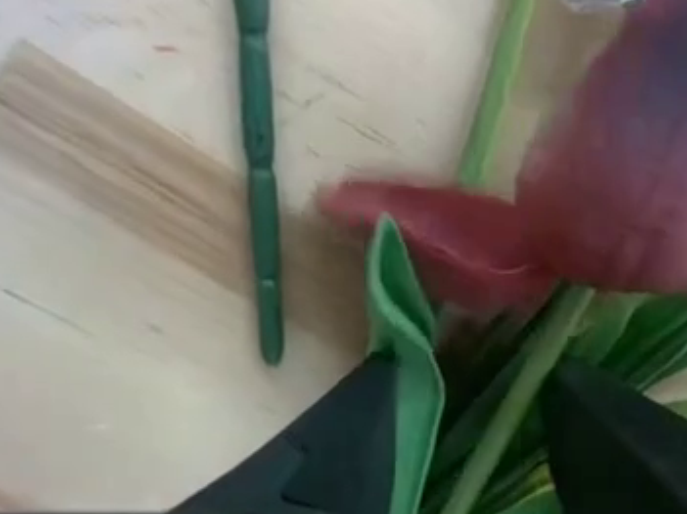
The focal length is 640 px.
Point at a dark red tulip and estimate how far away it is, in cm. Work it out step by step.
Location: (629, 219)
Edge pixels: (565, 104), (683, 290)
Span in pixels = sqrt((683 - 565)^2 + (290 - 104)^2) = 220 px
Physical span ≈ 3.1 cm
Depth = focal length * physical span / span in pixels = 640 * 3.1 / 220 = 9.0 cm
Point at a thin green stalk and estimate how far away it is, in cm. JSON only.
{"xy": [550, 341], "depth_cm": 10.4}
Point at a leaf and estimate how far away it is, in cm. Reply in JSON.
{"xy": [402, 319], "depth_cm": 10.3}
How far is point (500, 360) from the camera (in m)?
0.121
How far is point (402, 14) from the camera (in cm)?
11.3
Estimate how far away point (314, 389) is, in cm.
12.6
